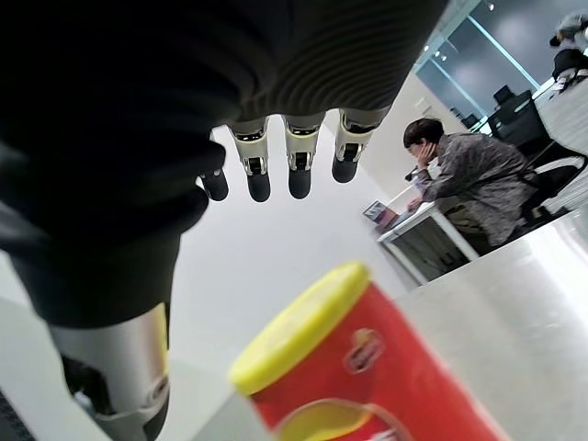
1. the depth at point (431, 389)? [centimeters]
Point (431, 389) sits about 13.6cm away.
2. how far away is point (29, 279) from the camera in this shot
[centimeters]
I'd say 6.1cm.
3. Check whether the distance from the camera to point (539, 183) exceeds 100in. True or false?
false
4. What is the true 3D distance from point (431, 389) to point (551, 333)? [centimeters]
Around 25.9cm.
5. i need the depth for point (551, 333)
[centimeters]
29.2cm or so.
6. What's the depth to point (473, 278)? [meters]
0.492m.
